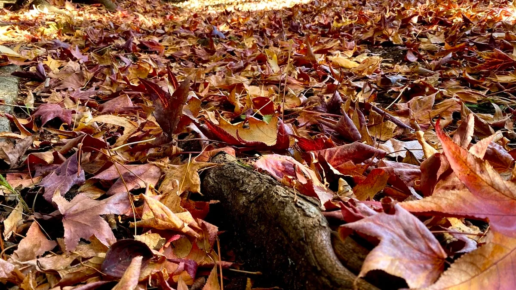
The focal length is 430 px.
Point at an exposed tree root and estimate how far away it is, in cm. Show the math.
Location: (281, 230)
Opposite edges: (208, 170), (376, 288)
Apparent size = √((376 − 208)² + (288 − 170)²) = 205 px
Actual size ≈ 21.7 cm
Depth = focal length × actual size / apparent size = 430 × 21.7 / 205 = 45.5 cm
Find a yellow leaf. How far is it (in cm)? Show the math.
Location: (253, 130)
Opposite edges: (219, 126), (277, 132)
Apparent size = √((277 − 219)² + (132 − 126)²) = 58 px
Actual size ≈ 8.5 cm
Depth = focal length × actual size / apparent size = 430 × 8.5 / 58 = 63.0 cm
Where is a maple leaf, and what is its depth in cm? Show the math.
Location: (402, 248)
Opposite edges: (359, 220), (440, 273)
Apparent size = √((440 − 359)² + (273 − 220)²) = 97 px
Actual size ≈ 7.9 cm
Depth = focal length × actual size / apparent size = 430 × 7.9 / 97 = 35.0 cm
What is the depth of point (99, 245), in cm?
50.4
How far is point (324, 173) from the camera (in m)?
0.568
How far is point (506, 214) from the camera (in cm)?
37.3
